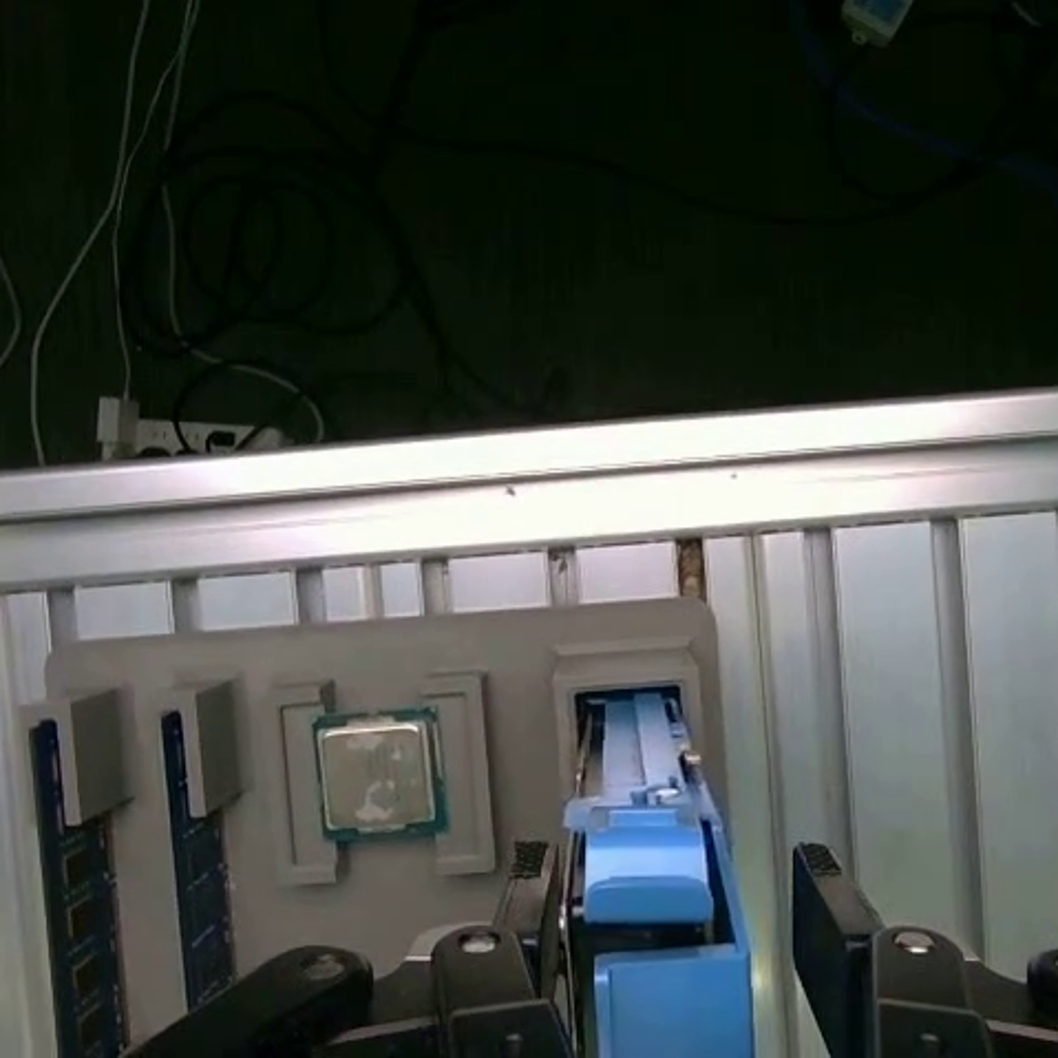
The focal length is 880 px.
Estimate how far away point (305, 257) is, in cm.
112.1
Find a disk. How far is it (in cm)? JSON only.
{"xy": [652, 884], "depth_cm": 12.1}
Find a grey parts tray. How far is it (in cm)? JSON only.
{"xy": [257, 663], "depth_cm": 26.8}
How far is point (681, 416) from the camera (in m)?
0.275
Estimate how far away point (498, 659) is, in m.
0.268
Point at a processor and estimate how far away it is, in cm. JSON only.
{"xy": [381, 776], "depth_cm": 25.6}
